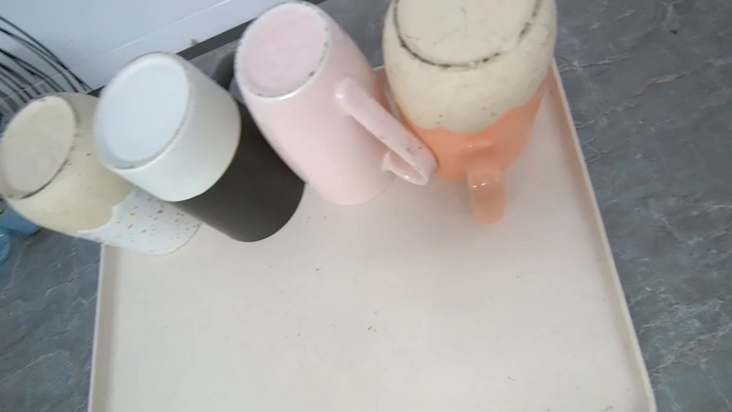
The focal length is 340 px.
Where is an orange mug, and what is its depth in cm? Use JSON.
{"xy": [475, 107], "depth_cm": 16.0}
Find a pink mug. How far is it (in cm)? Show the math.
Pixel: (308, 124)
Edges: (273, 148), (374, 78)
Size in pixels = sqrt((374 - 273)^2 + (148 - 78)^2) = 123 px
Actual size: about 6.6 cm
Depth = focal length * actual size / size in pixels = 340 * 6.6 / 123 = 18.2 cm
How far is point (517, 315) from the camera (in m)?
0.209
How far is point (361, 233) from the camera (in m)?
0.245
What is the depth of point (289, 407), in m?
0.231
